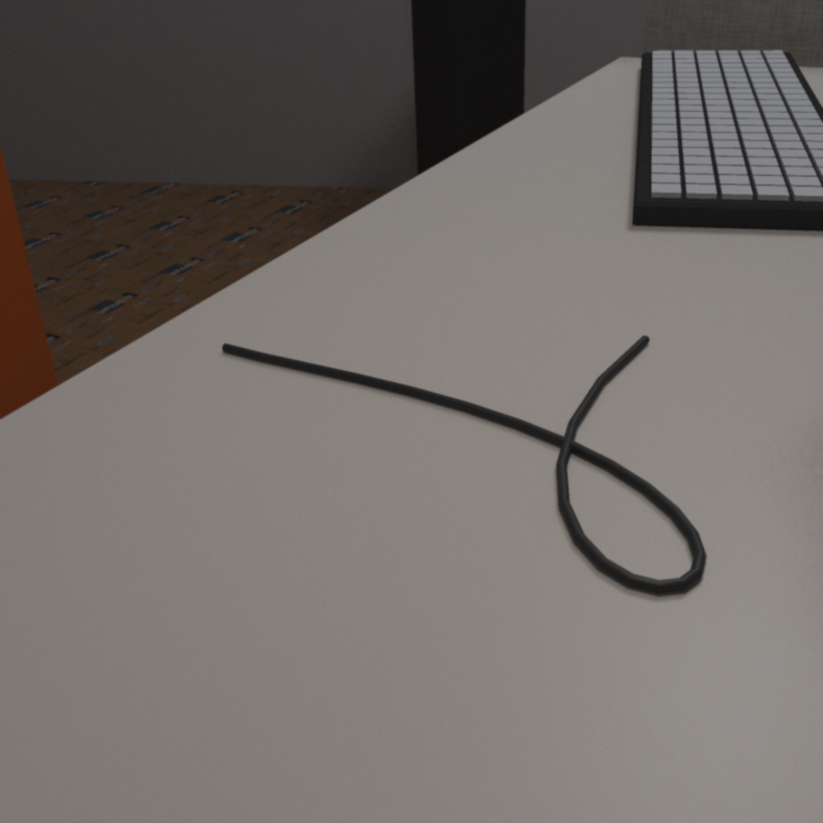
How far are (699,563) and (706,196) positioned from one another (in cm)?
31.7

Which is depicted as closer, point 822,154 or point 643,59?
point 822,154

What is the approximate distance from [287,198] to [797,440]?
3514mm

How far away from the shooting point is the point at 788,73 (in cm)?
81.6

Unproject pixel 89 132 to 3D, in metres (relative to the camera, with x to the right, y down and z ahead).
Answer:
(-1.244, -1.075, 3.938)

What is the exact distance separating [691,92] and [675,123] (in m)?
0.096

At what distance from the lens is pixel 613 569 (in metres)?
0.304

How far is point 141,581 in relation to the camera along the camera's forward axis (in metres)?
0.313

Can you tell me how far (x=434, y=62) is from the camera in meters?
2.305

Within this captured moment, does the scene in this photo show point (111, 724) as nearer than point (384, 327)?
Yes

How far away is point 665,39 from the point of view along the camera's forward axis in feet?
3.504

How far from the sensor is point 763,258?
52.1cm

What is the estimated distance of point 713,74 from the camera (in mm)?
825

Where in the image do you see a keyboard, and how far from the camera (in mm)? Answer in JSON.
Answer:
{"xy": [727, 142], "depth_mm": 649}

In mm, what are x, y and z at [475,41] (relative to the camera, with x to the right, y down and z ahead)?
(148, -859, 2369)

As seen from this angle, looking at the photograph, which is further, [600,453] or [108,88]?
[108,88]

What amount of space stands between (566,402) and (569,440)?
35 millimetres

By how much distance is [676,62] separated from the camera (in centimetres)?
87.3
